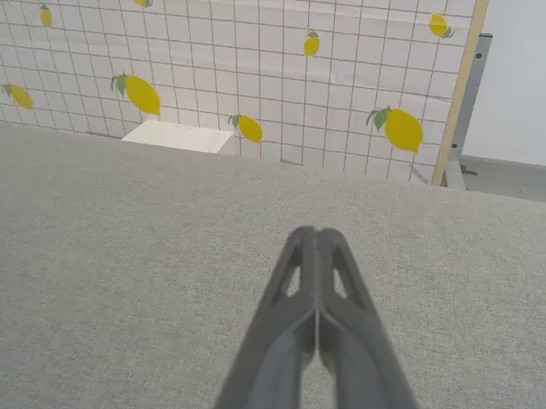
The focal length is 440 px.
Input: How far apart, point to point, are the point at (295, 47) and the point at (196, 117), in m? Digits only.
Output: 0.289
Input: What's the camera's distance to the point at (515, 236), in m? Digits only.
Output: 0.360
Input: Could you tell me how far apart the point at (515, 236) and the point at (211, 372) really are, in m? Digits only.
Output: 0.270
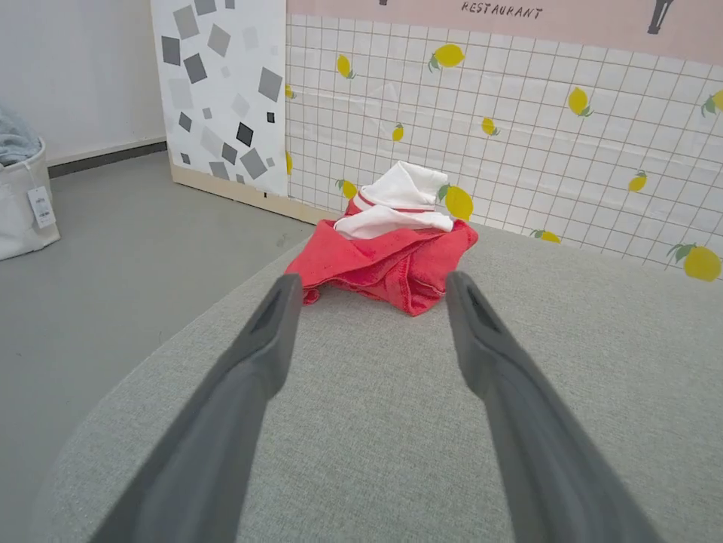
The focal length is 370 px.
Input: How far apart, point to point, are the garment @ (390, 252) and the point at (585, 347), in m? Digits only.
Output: 0.179
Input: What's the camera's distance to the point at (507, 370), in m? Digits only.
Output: 0.075
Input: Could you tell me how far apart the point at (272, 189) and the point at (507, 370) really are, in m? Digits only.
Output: 1.298
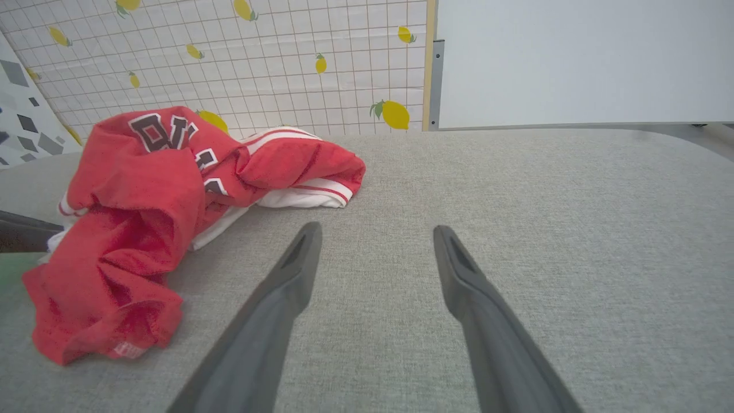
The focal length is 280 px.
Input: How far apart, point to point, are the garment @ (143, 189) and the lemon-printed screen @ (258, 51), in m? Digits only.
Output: 0.759
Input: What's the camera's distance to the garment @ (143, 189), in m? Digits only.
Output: 0.164
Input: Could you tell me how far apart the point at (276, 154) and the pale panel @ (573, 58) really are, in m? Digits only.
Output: 1.088
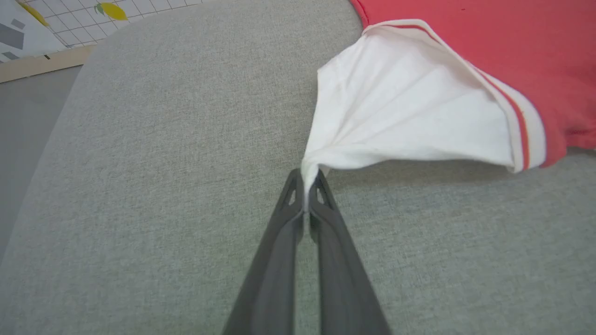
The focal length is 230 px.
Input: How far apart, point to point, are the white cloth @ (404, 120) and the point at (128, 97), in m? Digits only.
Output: 0.228
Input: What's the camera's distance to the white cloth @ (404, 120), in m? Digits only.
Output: 0.129
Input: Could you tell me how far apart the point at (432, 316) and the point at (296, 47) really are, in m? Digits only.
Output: 0.212
